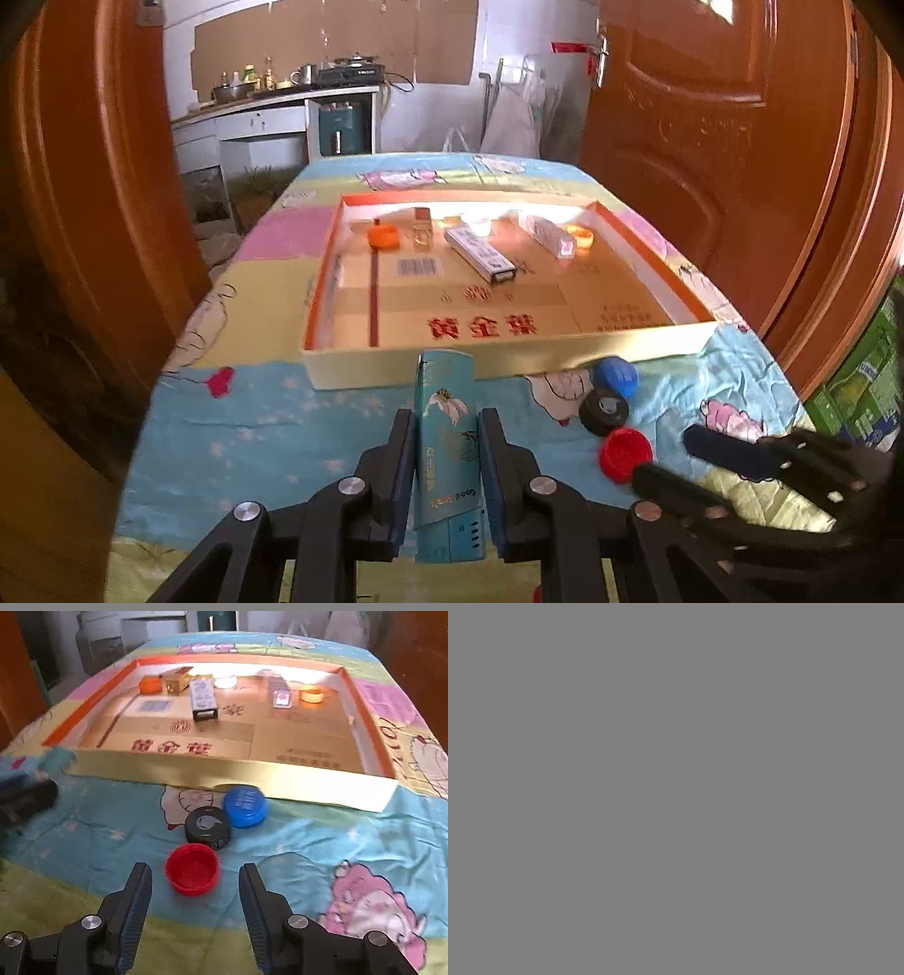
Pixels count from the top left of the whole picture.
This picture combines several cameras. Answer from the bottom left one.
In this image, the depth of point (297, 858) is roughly 16.0 centimeters.
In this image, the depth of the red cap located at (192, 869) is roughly 15.2 centimeters.
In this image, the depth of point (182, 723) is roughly 26.1 centimeters.
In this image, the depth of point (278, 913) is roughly 8.3 centimeters.
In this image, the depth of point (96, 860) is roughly 16.3 centimeters.
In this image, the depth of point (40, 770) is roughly 14.0 centimeters.
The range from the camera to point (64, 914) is 13.4 centimeters.
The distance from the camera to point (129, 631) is 163.1 centimeters.
